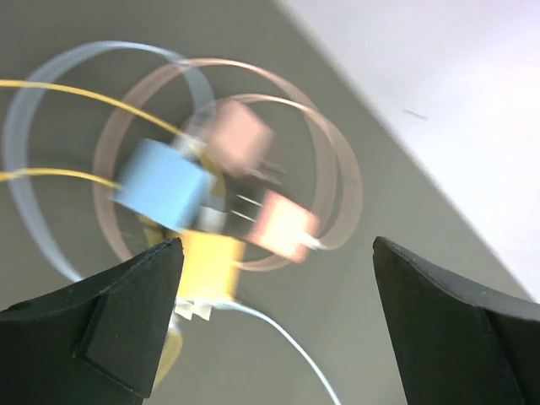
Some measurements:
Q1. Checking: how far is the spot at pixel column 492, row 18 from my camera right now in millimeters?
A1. 217 mm

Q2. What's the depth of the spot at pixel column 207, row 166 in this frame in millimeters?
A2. 232 mm

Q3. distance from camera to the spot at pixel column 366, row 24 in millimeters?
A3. 262 mm

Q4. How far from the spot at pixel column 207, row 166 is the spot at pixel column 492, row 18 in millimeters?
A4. 215 mm

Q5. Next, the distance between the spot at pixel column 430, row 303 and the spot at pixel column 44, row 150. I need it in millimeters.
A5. 207 mm

